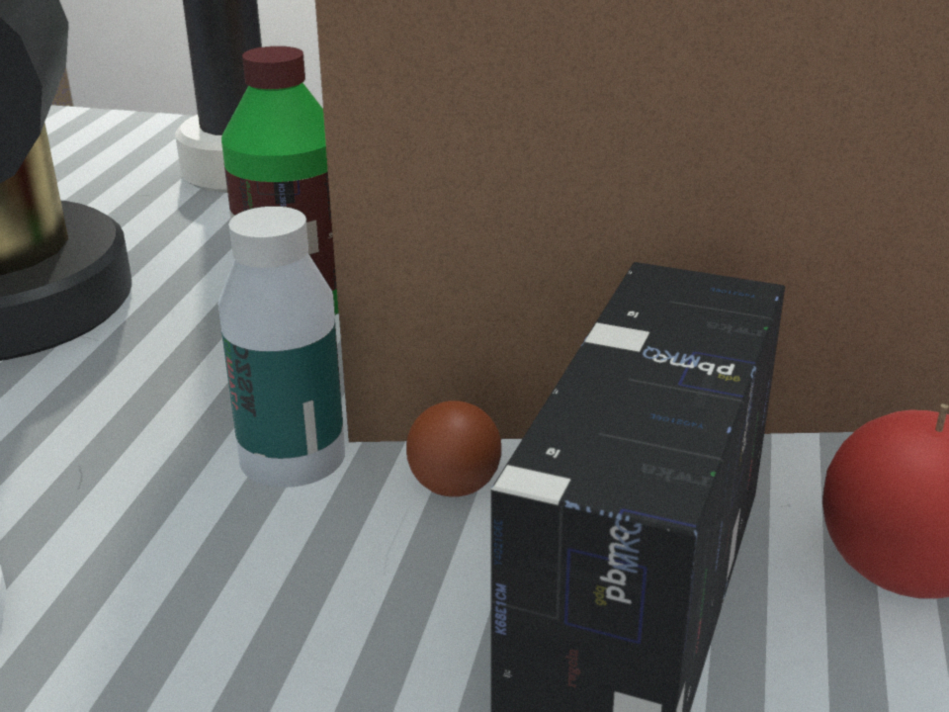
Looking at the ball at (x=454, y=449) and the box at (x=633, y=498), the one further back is the ball.
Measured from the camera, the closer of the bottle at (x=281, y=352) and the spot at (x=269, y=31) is the bottle at (x=281, y=352).
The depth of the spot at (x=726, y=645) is 411 millimetres.
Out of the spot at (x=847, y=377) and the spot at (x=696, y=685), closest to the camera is the spot at (x=696, y=685).
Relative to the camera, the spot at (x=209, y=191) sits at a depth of 780 millimetres.
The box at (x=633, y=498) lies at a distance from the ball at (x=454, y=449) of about 149 millimetres.
